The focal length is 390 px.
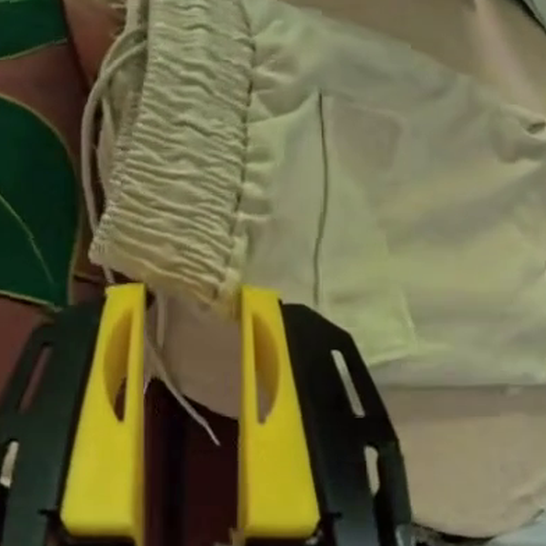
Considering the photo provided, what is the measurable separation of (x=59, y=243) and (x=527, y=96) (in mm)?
495

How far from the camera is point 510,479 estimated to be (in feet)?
0.99

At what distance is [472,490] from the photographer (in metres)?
0.29

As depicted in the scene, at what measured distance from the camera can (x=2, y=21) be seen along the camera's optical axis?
0.742 ft

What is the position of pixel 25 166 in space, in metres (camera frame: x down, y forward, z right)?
(-0.076, 0.227, -0.165)

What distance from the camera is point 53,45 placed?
242 mm

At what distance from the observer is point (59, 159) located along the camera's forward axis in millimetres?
237

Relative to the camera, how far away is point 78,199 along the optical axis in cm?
24.0

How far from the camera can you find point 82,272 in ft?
0.77

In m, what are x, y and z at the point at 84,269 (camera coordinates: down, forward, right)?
(-0.003, 0.236, -0.122)

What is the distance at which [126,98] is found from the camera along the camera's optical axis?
179 millimetres

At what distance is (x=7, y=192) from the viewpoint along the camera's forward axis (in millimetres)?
221

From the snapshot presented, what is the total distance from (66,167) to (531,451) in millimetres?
462

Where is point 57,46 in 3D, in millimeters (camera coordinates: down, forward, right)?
(-179, 244, -157)
